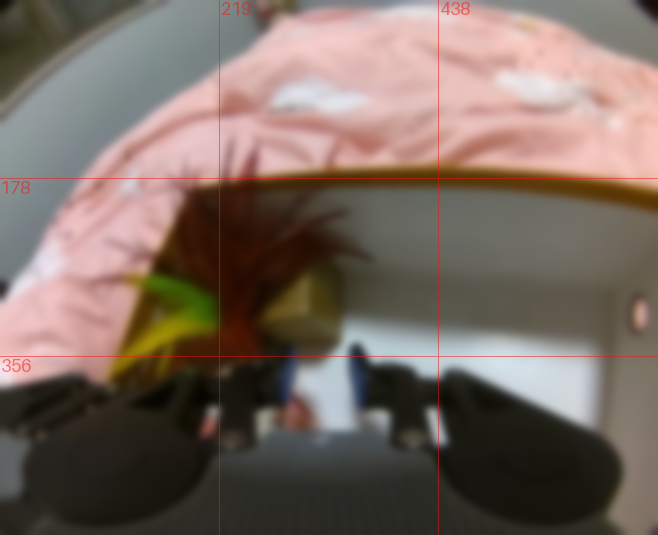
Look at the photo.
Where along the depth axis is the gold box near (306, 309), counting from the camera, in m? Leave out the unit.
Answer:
0.187
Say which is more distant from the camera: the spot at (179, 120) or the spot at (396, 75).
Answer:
spot at (179, 120)
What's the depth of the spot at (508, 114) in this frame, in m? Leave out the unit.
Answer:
0.269
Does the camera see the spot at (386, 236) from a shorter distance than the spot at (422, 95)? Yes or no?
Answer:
Yes
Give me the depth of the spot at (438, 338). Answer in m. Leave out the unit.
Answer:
0.203
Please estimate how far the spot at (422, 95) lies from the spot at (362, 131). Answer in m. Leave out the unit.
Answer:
0.099
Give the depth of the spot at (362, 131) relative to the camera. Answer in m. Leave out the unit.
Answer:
0.319
